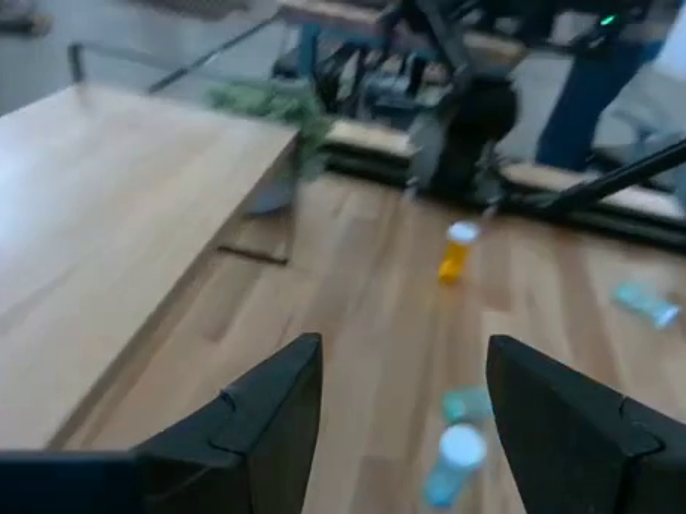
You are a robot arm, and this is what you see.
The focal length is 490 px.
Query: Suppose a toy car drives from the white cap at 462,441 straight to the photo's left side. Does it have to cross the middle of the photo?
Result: yes
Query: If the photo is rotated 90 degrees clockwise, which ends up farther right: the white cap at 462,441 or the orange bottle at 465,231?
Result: the orange bottle
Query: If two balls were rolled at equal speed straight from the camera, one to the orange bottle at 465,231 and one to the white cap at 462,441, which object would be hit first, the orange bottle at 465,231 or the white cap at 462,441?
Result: the white cap
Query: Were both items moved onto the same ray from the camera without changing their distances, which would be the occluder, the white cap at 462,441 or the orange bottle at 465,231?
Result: the white cap
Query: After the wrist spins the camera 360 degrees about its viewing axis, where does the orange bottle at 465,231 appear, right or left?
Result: right
